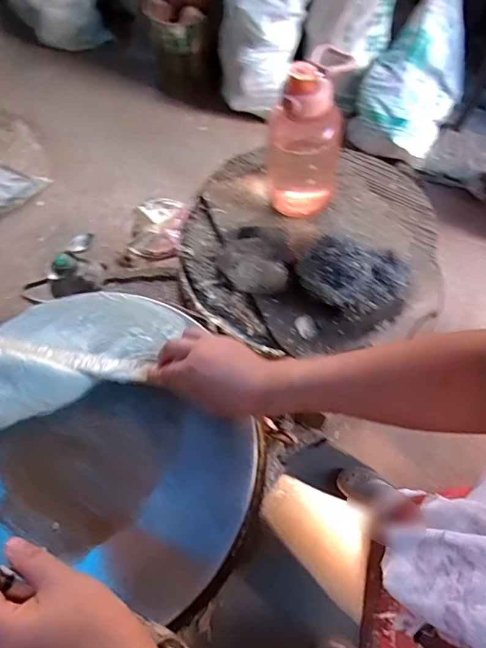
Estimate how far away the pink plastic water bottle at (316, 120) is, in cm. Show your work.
Edge pixels: (320, 45), (291, 217)
Real size ≈ 26.6 cm
Size in the image = √((320 − 291)² + (217 − 45)²) = 174 px
Focal length ≈ 440 px
Distance from the camera = focal length × real size ÷ size in the image = 440 × 26.6 ÷ 174 = 67.3 cm
